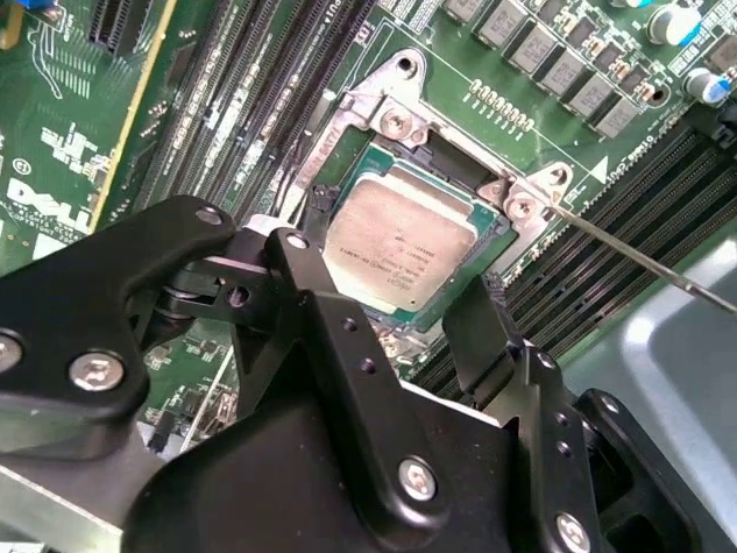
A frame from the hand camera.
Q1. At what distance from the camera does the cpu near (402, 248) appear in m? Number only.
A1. 0.145

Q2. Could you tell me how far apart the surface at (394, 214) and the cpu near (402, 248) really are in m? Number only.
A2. 0.012

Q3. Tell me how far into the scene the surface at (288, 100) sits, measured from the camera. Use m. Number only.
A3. 0.126

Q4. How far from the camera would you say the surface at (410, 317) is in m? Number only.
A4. 0.164

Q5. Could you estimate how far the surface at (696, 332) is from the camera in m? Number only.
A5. 0.153

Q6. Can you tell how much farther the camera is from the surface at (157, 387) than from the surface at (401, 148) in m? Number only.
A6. 0.064

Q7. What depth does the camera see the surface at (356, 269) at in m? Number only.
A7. 0.150

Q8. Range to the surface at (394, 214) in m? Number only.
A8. 0.138

